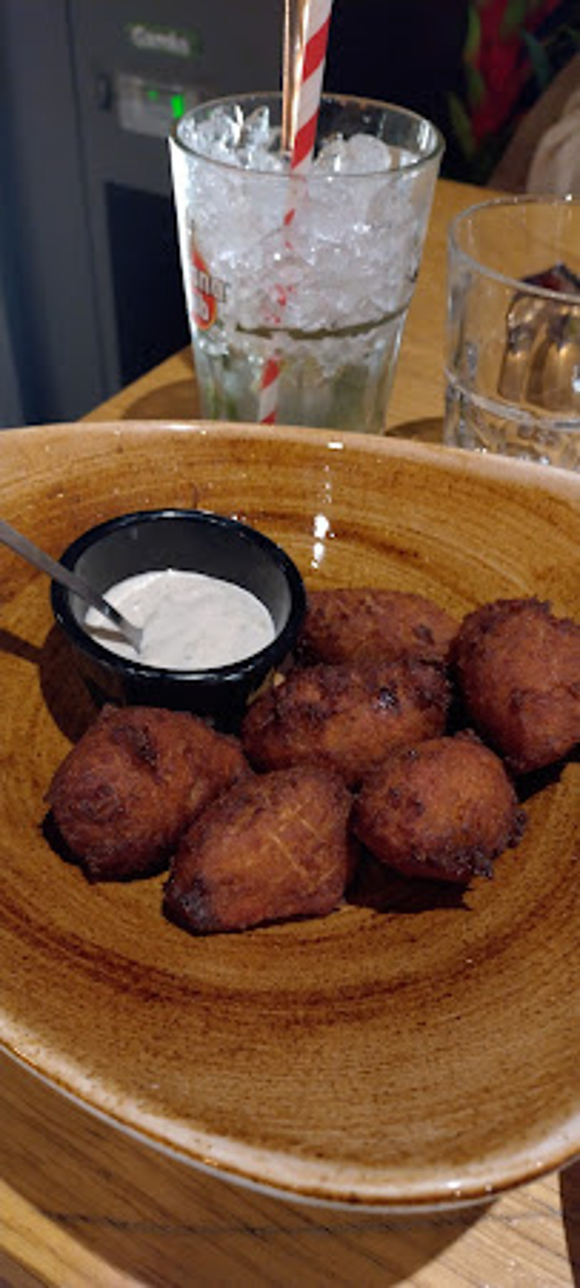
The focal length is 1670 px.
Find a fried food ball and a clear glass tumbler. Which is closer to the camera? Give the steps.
Fried food ball: pixel (347, 715), depth ≈ 40.1 cm
Clear glass tumbler: pixel (301, 255), depth ≈ 49.1 cm
Comparison: 40.1 < 49.1
Closer to the camera: fried food ball
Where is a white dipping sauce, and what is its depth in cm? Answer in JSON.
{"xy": [184, 621], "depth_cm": 43.3}
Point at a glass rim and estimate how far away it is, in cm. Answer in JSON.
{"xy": [312, 175], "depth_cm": 47.9}
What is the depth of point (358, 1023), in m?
0.345
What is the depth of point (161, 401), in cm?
58.1
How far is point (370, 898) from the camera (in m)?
0.383
